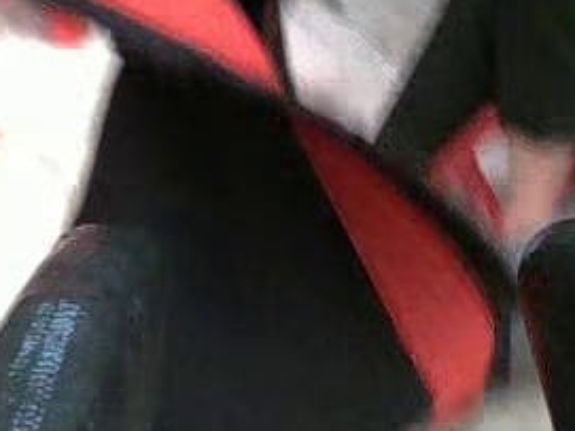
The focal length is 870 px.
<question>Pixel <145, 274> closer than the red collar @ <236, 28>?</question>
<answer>Yes.</answer>
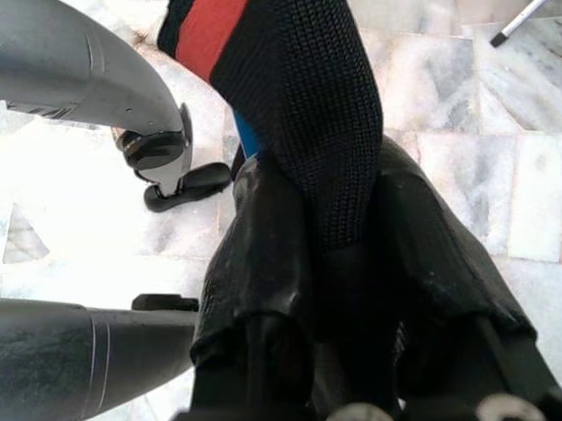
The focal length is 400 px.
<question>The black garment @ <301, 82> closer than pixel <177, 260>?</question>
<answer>Yes.</answer>
